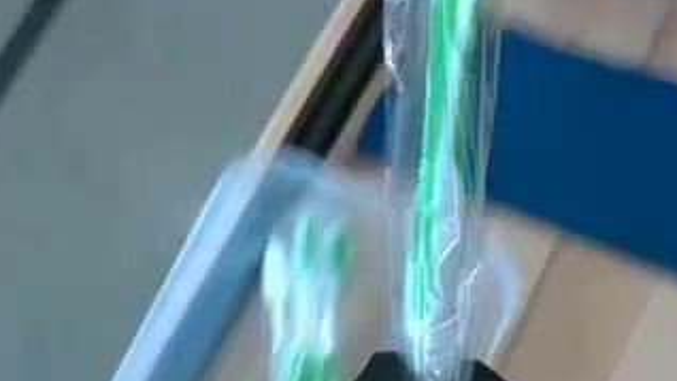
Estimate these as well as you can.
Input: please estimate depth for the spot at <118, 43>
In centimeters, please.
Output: 150.8cm
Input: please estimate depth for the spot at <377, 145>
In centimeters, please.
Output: 38.1cm
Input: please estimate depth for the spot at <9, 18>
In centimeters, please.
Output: 160.8cm
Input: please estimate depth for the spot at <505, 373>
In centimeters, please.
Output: 32.9cm
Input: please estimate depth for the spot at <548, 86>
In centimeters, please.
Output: 37.0cm
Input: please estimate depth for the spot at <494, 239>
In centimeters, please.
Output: 35.2cm
